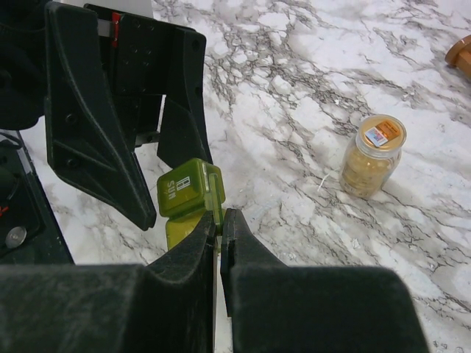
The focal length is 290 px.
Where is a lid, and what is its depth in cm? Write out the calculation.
Position in the image: (381, 135)
Edges: (357, 136), (405, 136)
Apparent size = 405 - 357 = 48 px
True size ≈ 3.9 cm
Depth = focal length * true size / apparent size = 290 * 3.9 / 48 = 23.6 cm
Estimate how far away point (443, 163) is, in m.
0.326
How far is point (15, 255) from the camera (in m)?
0.378
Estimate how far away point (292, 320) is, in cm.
3.1
